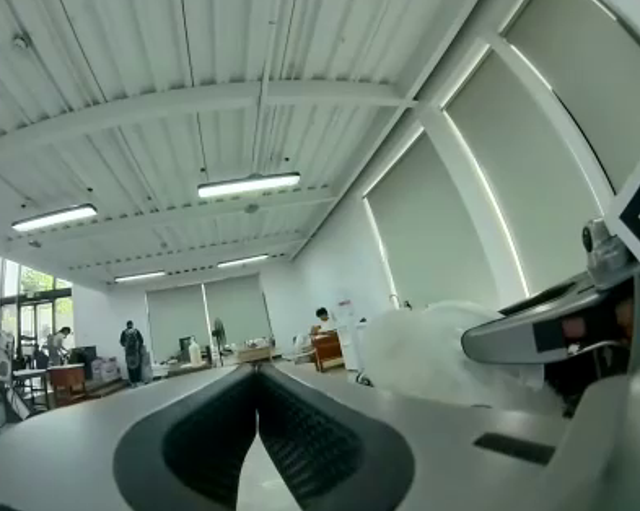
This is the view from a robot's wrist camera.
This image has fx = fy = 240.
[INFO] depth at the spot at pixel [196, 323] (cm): 453
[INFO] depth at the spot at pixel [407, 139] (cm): 269
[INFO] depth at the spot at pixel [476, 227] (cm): 214
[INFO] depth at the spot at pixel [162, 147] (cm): 194
